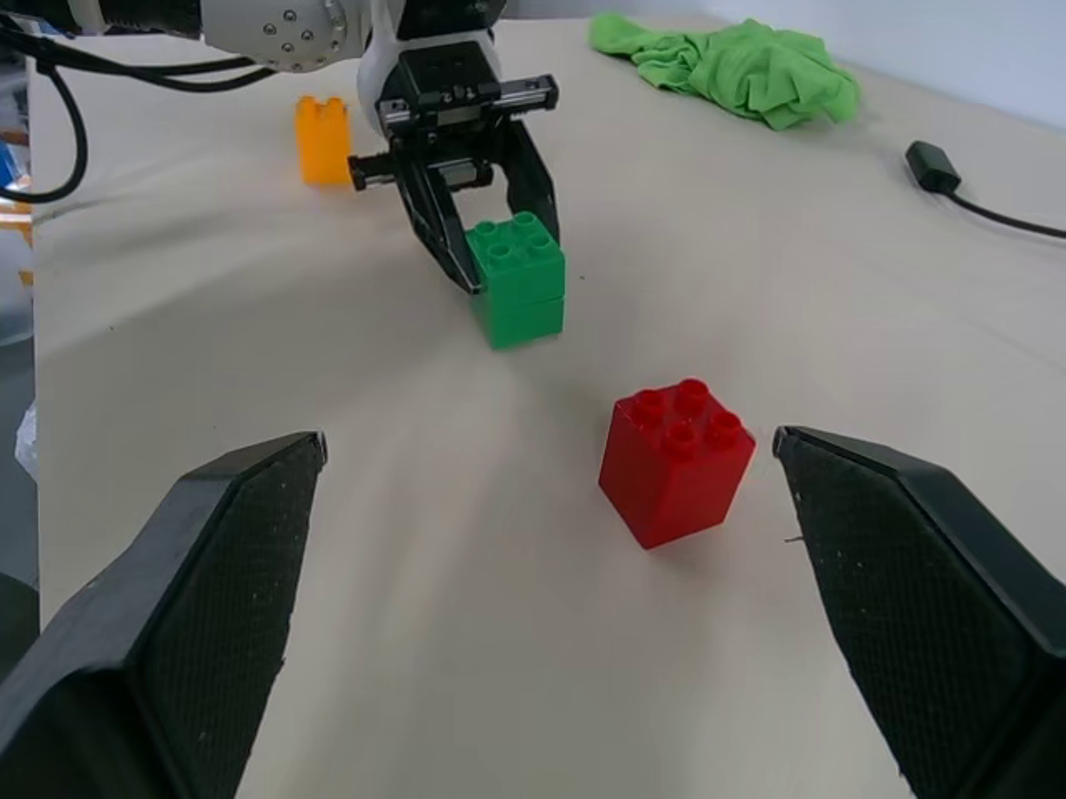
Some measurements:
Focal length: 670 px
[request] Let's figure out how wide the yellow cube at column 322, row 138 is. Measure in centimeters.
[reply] 3.0
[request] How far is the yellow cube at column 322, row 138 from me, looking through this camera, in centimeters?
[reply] 37.3
